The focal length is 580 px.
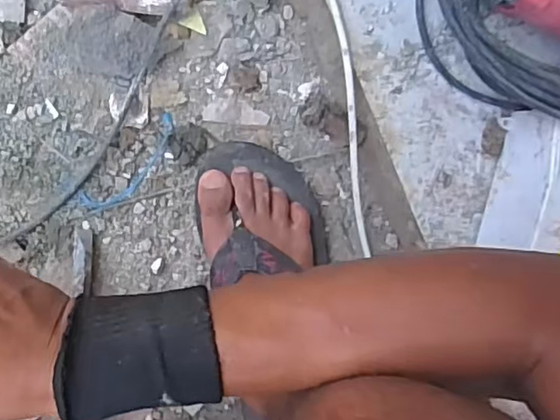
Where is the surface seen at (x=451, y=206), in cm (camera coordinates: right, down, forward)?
(15.1, -0.6, 57.8)

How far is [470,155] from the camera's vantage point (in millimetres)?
575

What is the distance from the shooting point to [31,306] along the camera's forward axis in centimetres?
29.2

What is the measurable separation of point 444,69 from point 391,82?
0.049m

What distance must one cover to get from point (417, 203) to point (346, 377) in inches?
12.17

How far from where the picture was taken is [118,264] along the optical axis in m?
0.541

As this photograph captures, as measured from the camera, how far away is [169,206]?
54.8 centimetres

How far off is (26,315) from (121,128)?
10.64 inches

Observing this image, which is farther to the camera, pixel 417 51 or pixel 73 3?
pixel 417 51

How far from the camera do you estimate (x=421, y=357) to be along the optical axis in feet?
0.926

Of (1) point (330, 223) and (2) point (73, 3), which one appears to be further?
(1) point (330, 223)

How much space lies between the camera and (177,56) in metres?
0.531

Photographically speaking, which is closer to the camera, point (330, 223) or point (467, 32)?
point (467, 32)

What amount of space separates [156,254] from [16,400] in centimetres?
27.6

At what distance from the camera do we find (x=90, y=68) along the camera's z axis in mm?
509

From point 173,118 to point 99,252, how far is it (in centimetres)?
14.5

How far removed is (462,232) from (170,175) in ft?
0.907

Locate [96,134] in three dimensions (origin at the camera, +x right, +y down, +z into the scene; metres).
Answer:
(-0.172, -0.071, 0.517)

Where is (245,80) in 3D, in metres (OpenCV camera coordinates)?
(-0.035, -0.125, 0.551)

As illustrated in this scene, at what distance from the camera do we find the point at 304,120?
22.15 inches

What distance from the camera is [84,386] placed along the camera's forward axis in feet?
0.924
